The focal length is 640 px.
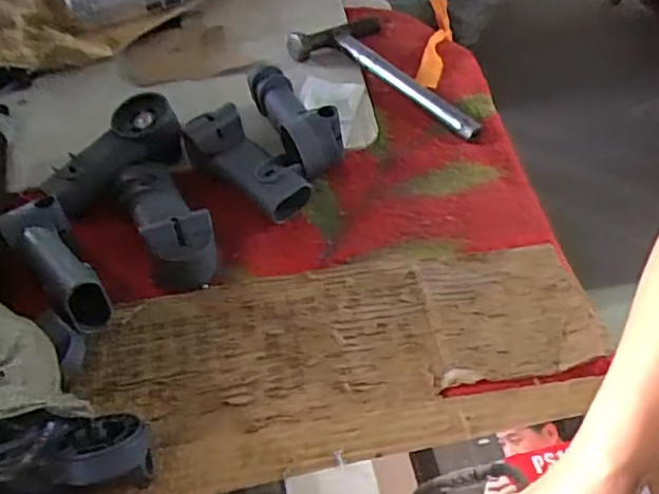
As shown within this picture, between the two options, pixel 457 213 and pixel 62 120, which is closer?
pixel 457 213

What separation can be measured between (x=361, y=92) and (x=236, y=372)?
1.332 ft

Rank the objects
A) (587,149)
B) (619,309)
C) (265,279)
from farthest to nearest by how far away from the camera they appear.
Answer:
(587,149) → (619,309) → (265,279)

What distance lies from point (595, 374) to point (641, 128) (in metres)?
1.857

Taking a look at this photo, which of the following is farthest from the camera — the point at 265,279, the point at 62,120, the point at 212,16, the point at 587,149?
the point at 587,149

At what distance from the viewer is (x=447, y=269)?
59.8 centimetres

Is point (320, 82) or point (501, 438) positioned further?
point (320, 82)

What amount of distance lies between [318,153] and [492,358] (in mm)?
286

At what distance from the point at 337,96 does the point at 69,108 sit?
33.2 cm

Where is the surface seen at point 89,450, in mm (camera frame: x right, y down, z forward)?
(-165, 139, 437)

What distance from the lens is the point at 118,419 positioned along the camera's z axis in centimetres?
48.2

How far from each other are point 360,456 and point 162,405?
165 mm

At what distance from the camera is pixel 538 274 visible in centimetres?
59.8

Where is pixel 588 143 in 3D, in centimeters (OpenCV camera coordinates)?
(85.4, -34.3, 209.8)

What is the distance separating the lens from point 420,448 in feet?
1.577

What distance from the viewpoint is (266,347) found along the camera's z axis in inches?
21.44

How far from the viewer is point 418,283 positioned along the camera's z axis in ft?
1.923

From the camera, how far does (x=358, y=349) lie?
1.771 feet

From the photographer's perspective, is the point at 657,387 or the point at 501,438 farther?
the point at 501,438

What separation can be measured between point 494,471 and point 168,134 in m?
0.477

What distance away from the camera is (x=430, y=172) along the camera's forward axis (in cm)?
70.2

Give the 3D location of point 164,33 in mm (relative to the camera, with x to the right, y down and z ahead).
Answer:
(-224, -290, 863)

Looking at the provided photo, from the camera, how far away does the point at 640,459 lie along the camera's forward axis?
1.035ft
